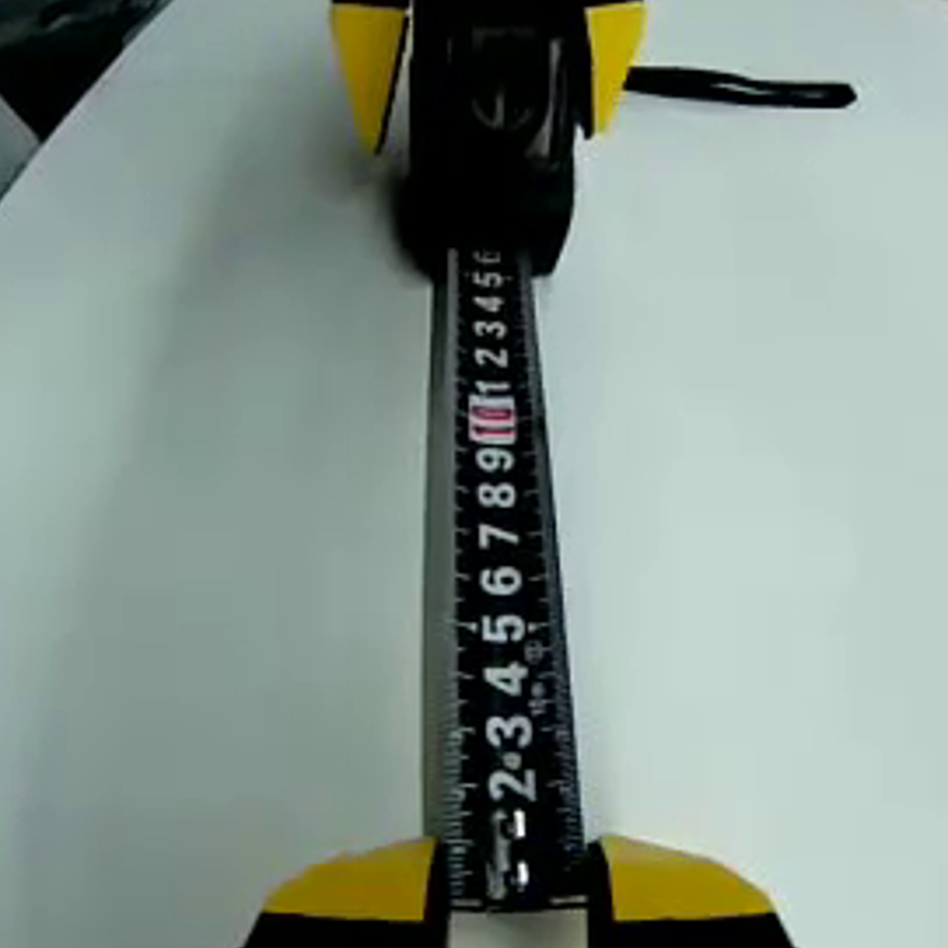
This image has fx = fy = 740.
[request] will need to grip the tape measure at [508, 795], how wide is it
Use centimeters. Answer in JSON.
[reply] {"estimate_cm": 2.3}
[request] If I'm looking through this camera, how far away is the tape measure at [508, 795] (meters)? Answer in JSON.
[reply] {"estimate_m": 0.117}
